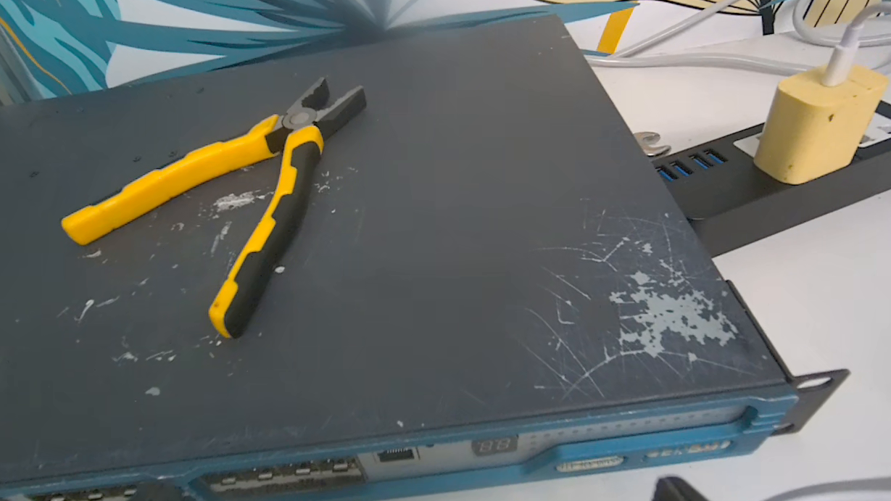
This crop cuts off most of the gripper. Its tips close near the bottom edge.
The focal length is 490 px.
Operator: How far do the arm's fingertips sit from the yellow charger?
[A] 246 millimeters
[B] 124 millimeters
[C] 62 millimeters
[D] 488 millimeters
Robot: A
